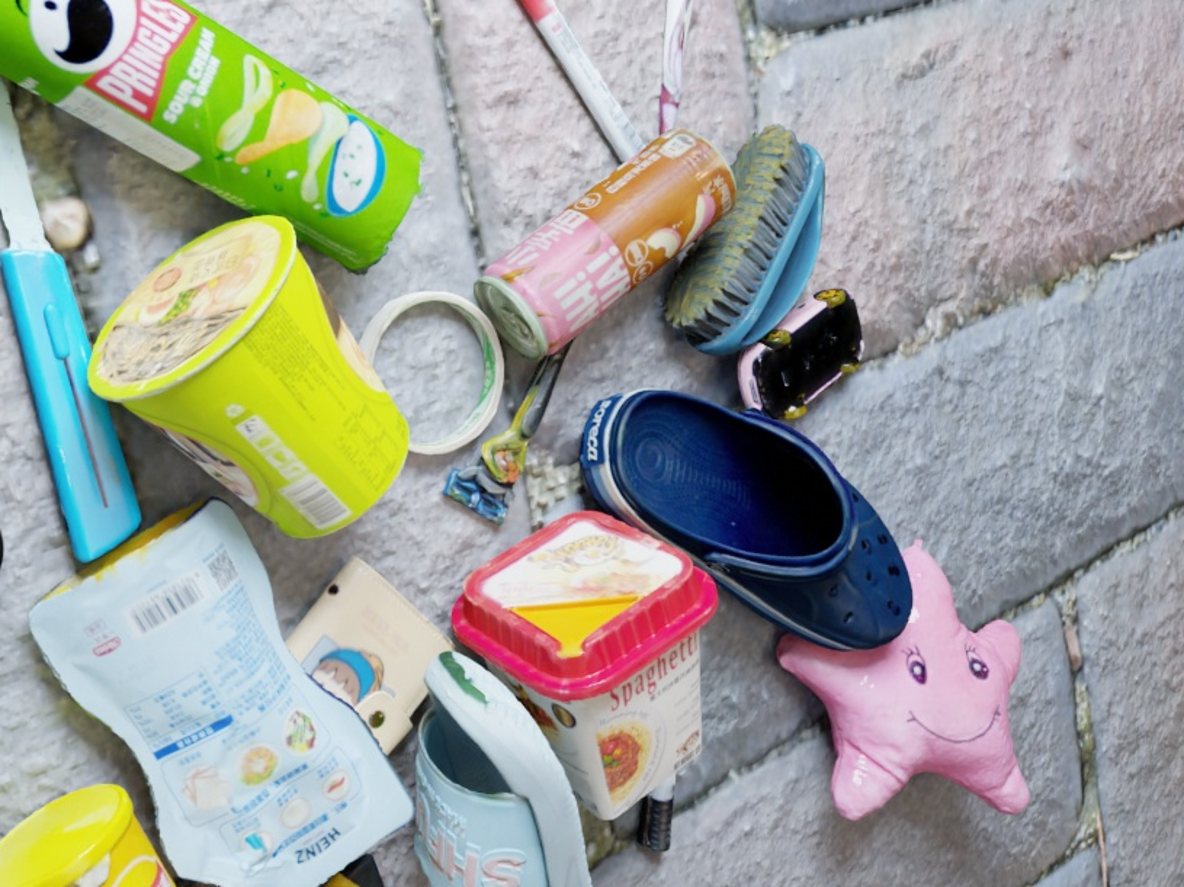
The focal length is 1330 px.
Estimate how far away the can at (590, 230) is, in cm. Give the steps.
Edges: (494, 327), (721, 154)
Real span across the line of sight ≈ 15.4 cm
Apparent span = sqrt((721 - 494)^2 + (327 - 154)^2) = 285 px
Distance from the camera = focal length * real span / apparent span = 1330 * 15.4 / 285 = 71.9 cm
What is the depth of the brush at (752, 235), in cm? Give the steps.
Edges: (811, 145), (701, 352)
Real span across the line of sight ≈ 13.8 cm
Apparent span = sqrt((811 - 701)^2 + (352 - 145)^2) = 234 px
Distance from the camera = focal length * real span / apparent span = 1330 * 13.8 / 234 = 78.4 cm
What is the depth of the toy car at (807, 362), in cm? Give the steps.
Edges: (743, 406), (858, 310)
Real span across the line of sight ≈ 9.2 cm
Apparent span = sqrt((858 - 743)^2 + (406 - 310)^2) = 150 px
Distance from the camera = focal length * real span / apparent span = 1330 * 9.2 / 150 = 81.6 cm
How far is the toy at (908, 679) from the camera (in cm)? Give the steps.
Edges: (903, 548), (903, 786)
Real span across the line of sight ≈ 15.4 cm
Apparent span = 786 - 548 = 238 px
Distance from the camera = focal length * real span / apparent span = 1330 * 15.4 / 238 = 86.1 cm
